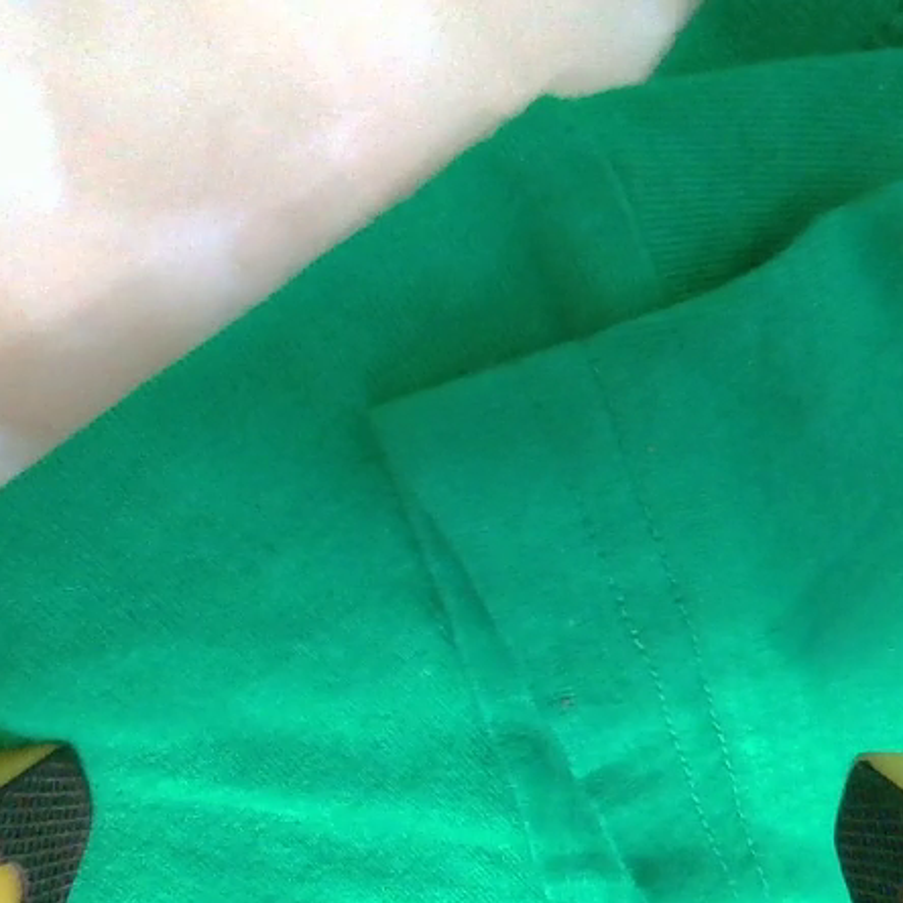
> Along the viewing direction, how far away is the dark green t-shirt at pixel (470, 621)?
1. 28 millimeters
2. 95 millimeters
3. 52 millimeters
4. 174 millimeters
2.
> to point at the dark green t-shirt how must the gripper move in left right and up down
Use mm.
Right 2 millimeters, up 17 millimeters.
